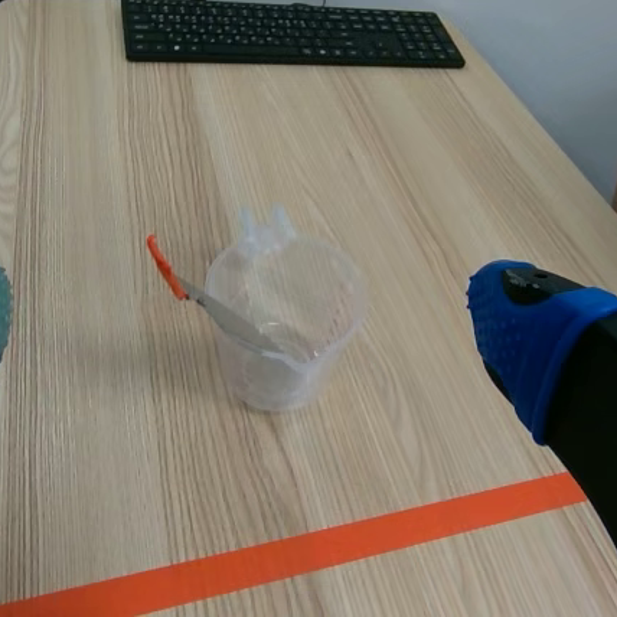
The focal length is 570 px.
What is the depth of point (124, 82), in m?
0.581
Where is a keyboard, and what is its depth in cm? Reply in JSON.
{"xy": [163, 29], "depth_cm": 63.1}
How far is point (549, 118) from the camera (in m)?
0.802
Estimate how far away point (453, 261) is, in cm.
48.5
